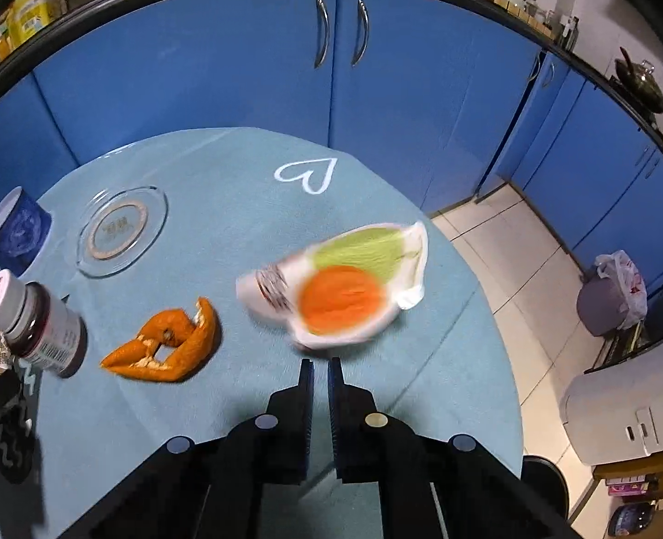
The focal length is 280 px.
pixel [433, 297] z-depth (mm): 151
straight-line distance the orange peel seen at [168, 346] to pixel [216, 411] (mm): 41
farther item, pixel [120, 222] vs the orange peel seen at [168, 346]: pixel [120, 222]
